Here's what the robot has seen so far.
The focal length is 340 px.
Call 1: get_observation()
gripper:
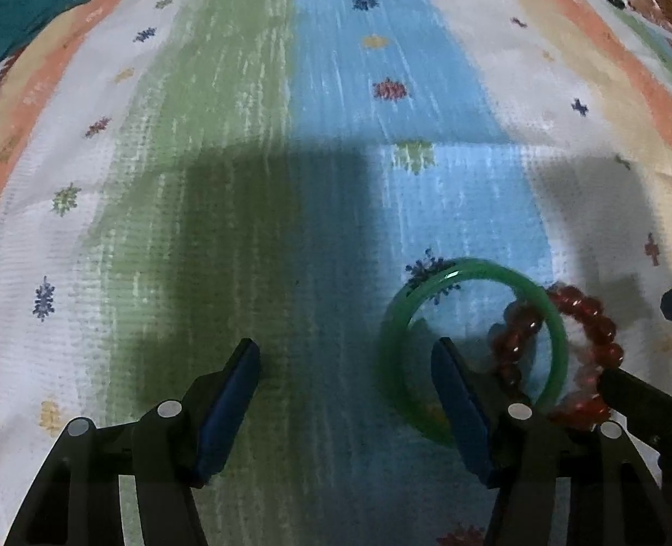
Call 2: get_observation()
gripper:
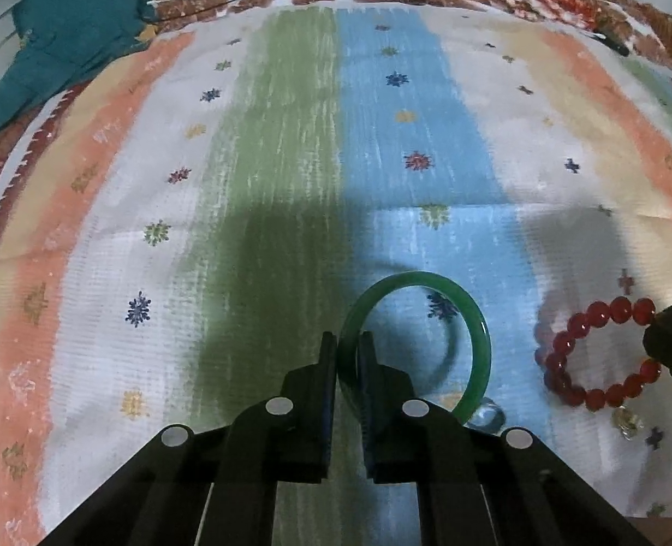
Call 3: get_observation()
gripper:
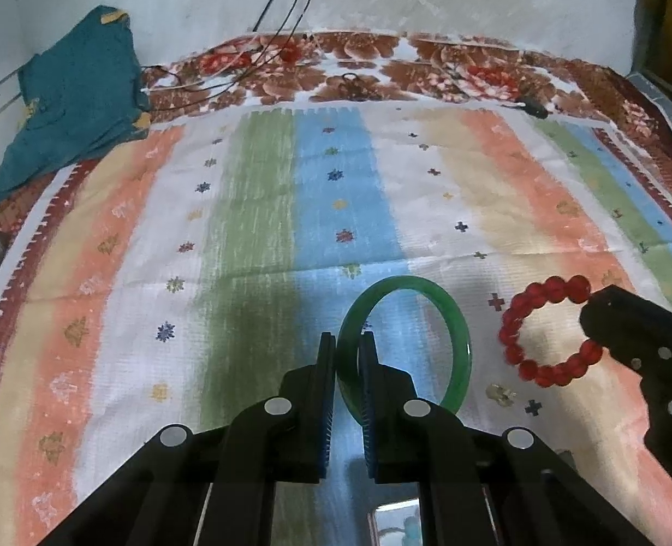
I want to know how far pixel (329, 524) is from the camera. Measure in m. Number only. 0.196
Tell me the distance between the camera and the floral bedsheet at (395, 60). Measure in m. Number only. 0.707
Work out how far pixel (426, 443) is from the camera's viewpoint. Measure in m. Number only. 0.067
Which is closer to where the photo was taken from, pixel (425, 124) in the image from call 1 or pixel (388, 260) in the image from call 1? pixel (388, 260) in the image from call 1
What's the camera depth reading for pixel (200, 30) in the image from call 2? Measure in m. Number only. 0.393
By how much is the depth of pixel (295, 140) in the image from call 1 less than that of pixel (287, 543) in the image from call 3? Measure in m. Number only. 0.028
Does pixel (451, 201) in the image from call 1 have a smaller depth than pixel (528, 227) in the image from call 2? yep
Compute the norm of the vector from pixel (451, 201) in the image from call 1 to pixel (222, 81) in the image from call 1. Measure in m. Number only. 0.152
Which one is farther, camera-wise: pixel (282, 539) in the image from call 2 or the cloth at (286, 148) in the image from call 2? cloth at (286, 148) in the image from call 2
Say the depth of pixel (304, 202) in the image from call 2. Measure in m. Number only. 0.223
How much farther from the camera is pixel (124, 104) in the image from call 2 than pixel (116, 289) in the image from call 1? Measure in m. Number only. 0.184
